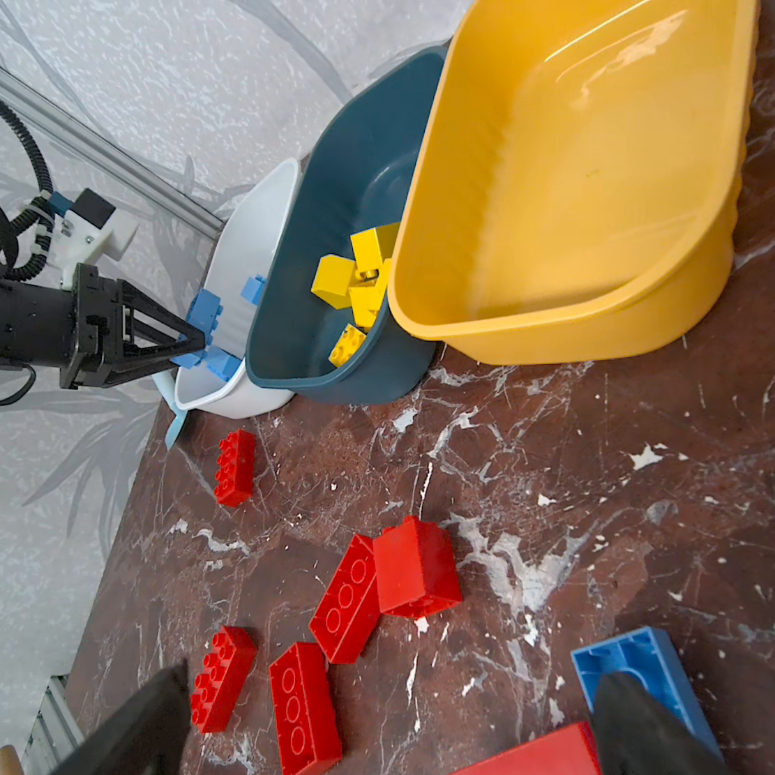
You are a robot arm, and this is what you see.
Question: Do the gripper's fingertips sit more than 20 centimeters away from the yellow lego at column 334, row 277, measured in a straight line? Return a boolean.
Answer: True

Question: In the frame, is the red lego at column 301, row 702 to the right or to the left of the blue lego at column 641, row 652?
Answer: Left

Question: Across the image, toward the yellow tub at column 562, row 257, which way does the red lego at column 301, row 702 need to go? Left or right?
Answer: Right

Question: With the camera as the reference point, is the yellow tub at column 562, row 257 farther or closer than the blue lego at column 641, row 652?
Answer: Farther

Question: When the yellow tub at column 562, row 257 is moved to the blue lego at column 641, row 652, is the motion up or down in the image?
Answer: Down

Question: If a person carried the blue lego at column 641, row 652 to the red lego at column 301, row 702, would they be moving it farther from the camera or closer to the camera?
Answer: Farther

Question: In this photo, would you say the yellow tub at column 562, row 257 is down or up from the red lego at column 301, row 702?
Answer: Up

